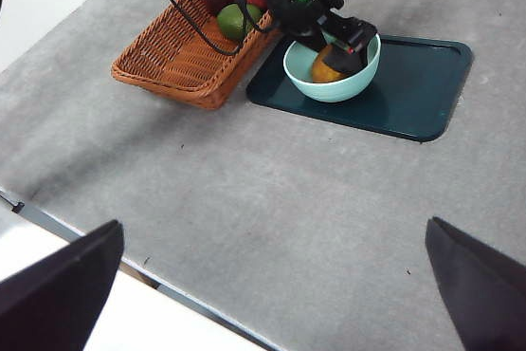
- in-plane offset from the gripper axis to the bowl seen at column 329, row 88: 6.3 cm right, then 6.3 cm down.
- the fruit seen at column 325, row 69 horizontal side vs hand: Right.
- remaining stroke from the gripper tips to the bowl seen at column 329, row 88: 37.5 cm.
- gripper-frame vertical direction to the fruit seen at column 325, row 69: Down.
